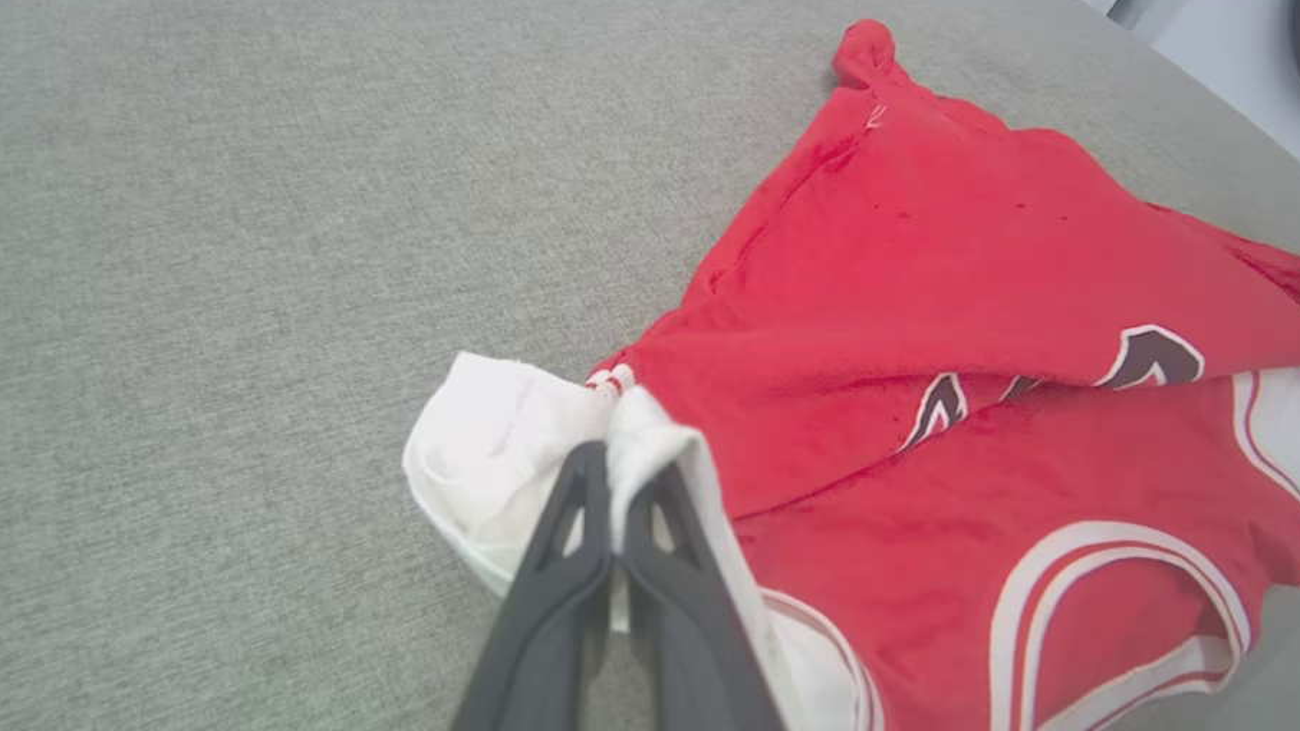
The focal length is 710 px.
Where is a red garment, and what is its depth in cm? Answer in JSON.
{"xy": [937, 279], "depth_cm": 26.9}
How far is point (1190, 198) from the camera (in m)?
0.385
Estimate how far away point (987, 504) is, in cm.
23.0
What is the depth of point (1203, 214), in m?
0.379
